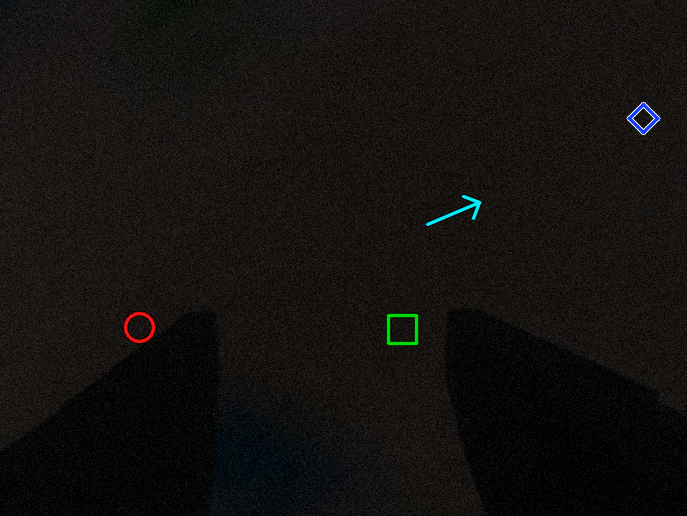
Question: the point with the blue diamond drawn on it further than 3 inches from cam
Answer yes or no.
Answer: Yes

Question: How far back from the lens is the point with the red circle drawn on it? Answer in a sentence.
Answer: I'd say 6.2 inches.

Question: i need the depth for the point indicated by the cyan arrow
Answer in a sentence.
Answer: The point indicated by the cyan arrow sits about 6.1 inches away.

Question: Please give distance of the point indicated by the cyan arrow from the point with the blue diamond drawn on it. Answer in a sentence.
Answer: I'd say 1.4 inches.

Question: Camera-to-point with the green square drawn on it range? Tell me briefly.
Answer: Around 6.3 inches.

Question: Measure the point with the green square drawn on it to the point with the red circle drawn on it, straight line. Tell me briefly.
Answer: About 2.1 inches, straight-line.

